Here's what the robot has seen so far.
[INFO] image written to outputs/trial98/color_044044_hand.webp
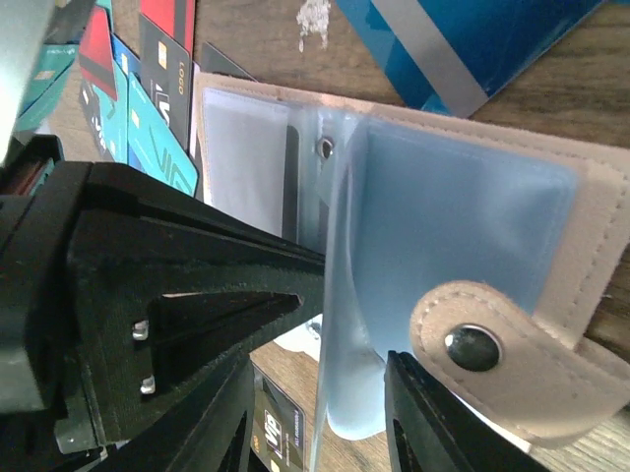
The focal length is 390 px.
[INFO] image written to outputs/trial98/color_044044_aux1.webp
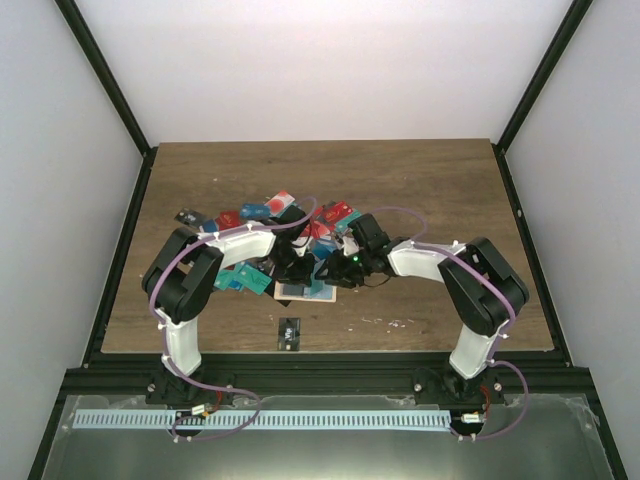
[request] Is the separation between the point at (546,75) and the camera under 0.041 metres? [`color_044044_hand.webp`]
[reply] no
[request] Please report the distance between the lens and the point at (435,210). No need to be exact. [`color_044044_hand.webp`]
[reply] about 0.09 metres
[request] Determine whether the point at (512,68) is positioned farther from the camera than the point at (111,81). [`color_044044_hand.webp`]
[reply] no
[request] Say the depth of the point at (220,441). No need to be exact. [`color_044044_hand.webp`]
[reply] about 0.07 metres
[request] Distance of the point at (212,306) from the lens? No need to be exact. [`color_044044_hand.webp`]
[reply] about 0.13 metres
